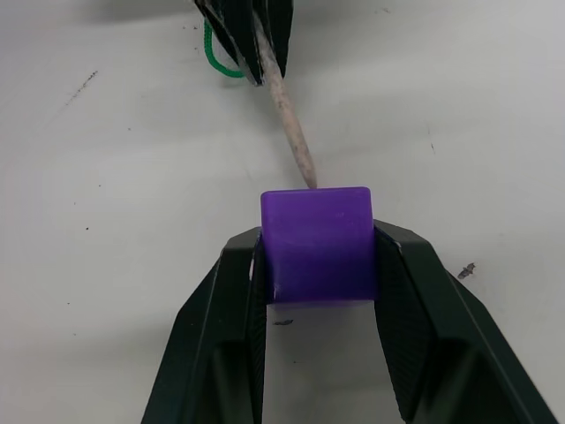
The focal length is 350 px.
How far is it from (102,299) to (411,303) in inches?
3.47

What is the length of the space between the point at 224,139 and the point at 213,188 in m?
0.019

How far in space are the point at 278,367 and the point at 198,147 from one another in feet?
0.247

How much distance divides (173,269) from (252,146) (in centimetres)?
4.9

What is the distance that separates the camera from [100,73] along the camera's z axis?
13.1cm

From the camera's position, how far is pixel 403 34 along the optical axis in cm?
14.1

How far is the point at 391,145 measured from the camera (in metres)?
0.123

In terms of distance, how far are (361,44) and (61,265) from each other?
134 mm

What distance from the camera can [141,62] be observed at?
0.133 m

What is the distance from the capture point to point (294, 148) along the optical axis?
0.096 m

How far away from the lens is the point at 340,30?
0.139 m

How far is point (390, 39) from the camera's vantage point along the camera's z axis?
13.9 cm

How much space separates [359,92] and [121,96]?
3.49 inches

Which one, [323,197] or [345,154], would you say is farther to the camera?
[345,154]

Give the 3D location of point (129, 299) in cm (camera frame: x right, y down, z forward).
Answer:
(-4.6, 2.7, 10.4)

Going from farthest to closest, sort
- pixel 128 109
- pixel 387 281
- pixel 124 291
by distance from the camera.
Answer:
pixel 128 109 > pixel 124 291 > pixel 387 281

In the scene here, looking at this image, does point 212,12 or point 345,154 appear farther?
point 345,154

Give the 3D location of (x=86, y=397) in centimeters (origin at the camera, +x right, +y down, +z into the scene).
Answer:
(-5.4, 5.2, 9.5)

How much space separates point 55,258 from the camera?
0.107m

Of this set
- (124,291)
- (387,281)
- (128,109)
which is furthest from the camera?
(128,109)

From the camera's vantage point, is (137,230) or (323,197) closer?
(323,197)

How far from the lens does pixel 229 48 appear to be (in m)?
0.100

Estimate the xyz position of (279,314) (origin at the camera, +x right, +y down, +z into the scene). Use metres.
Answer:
(-0.001, 0.030, 0.098)
